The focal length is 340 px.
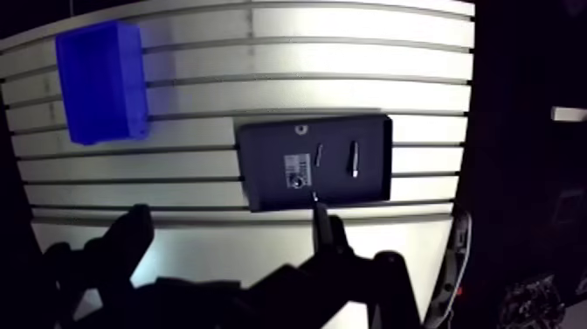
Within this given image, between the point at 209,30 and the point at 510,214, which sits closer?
the point at 209,30

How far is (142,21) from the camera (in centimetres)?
40.3

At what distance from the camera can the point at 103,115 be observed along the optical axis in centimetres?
45.0

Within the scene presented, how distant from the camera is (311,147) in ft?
1.56

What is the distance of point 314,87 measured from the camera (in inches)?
17.70

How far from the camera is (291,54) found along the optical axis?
0.43 m

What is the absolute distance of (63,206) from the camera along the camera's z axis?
51.8 cm

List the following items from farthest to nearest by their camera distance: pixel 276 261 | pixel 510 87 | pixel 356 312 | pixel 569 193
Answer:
pixel 569 193, pixel 510 87, pixel 356 312, pixel 276 261

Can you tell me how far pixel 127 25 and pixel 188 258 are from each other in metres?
0.38

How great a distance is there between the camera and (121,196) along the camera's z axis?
50.8 cm

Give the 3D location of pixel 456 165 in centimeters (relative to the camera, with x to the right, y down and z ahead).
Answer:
(27.1, -1.3, 49.9)

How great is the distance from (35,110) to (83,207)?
0.641 ft

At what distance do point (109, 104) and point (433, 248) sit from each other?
1.930 ft

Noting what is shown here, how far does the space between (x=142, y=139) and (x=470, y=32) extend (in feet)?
1.65

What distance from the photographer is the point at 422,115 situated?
46.9 centimetres

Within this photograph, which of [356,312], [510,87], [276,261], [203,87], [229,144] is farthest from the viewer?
[510,87]

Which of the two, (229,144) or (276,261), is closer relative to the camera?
(229,144)

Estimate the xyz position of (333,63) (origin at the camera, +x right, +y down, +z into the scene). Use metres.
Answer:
(0.059, -0.150, 0.436)

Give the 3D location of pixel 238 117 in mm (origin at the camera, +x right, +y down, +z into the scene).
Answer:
(-72, -78, 464)

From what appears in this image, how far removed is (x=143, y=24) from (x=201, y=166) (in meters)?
0.23

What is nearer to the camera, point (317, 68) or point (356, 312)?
point (317, 68)

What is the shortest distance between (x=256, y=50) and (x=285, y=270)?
380 millimetres

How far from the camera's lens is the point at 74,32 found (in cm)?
33.8
